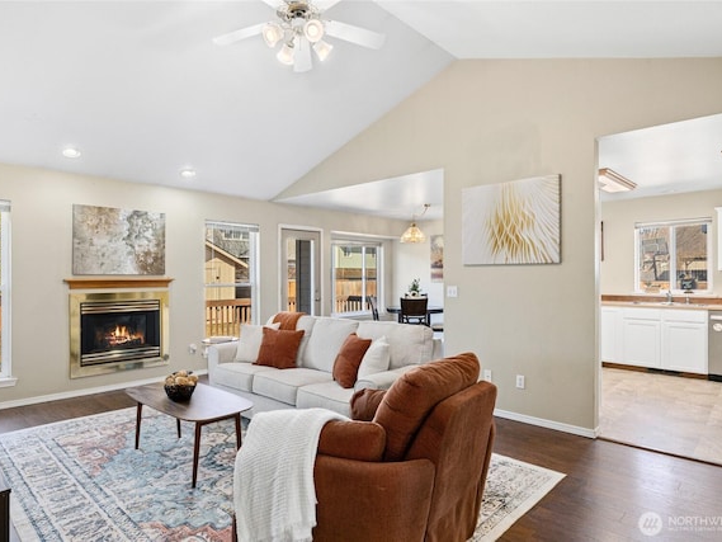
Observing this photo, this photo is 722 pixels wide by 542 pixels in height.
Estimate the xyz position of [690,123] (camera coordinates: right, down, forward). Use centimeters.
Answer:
(230, -103, 318)

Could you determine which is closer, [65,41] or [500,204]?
[65,41]

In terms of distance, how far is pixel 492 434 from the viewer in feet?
7.15

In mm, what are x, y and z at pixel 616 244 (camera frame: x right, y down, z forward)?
(3683, -385, 6550)

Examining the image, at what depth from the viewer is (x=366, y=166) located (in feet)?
17.1

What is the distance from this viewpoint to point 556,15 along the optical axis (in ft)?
9.21

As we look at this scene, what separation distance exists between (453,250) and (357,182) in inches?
62.7

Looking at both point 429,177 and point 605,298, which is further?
point 605,298

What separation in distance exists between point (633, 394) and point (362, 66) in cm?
431

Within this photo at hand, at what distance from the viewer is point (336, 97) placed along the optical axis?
4.44 m

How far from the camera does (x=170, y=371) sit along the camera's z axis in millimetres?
5425

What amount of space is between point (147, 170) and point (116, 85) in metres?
1.51

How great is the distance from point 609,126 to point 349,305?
575 cm

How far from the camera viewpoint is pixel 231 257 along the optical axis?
621 cm

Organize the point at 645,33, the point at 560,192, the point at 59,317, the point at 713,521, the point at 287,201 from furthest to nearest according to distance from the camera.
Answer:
the point at 287,201 → the point at 59,317 → the point at 560,192 → the point at 645,33 → the point at 713,521

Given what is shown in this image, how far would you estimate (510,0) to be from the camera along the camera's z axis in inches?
107

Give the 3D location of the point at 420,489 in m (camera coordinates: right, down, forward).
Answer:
(0.21, 0.78, 1.60)

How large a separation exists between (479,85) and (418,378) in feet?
11.0

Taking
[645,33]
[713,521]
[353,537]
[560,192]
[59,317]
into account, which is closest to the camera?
[353,537]

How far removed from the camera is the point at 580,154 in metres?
3.60

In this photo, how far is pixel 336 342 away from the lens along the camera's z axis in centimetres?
386

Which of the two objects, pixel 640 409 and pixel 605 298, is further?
pixel 605 298

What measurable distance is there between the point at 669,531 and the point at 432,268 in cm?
646
